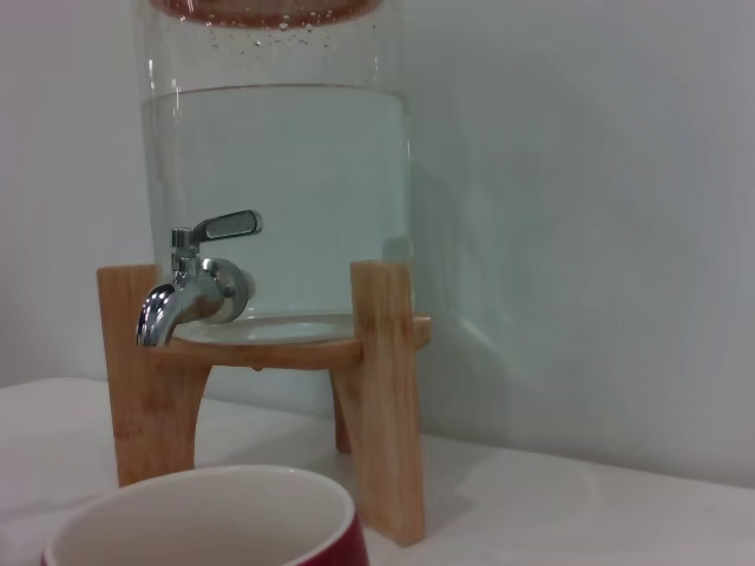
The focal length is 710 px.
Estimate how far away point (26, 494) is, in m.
0.460
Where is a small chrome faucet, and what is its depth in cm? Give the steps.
Position in the image: (208, 289)
Edge pixels: (172, 268), (248, 298)
Size in the image = sqrt((248 - 172)^2 + (298 - 268)^2) = 82 px
Actual size: about 4.0 cm
Depth = focal length * actual size / size in the image = 710 * 4.0 / 82 = 34.6 cm
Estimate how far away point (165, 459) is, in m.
0.433
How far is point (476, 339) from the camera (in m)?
0.512
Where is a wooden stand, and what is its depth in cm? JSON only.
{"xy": [156, 383], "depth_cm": 42.4}
